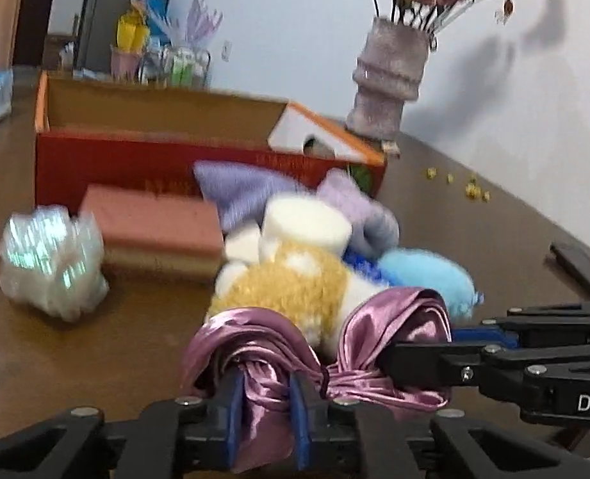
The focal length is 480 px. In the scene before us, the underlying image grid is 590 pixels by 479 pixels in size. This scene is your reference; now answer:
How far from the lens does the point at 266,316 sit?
15.6 cm

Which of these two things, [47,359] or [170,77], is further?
[170,77]

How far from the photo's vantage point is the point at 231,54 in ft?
6.68

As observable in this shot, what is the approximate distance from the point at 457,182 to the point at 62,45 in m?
4.54

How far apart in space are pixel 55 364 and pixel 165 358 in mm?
61

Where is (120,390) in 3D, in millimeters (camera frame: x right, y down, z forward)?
(-87, 75, 218)

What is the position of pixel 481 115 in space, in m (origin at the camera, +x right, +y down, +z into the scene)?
(0.403, -0.269, 0.955)

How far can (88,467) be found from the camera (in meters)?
0.07

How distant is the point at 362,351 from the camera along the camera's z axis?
18.8 cm

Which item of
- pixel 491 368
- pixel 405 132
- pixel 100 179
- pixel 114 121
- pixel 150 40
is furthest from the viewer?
pixel 150 40

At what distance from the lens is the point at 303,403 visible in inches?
4.57

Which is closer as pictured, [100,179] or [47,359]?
[47,359]

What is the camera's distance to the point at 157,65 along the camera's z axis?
2190mm

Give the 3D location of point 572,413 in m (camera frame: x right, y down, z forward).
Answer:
(0.096, 0.058, 0.136)

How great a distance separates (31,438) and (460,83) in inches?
42.80

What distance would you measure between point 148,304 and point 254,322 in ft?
0.51

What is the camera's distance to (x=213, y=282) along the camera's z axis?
326mm

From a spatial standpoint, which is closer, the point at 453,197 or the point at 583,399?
the point at 583,399

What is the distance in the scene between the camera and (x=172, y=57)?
206.8 cm

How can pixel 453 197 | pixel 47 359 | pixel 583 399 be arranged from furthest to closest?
pixel 453 197
pixel 47 359
pixel 583 399

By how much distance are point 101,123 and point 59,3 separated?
452.4cm

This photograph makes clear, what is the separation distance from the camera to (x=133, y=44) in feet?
8.44

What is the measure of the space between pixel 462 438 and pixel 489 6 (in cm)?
106.5
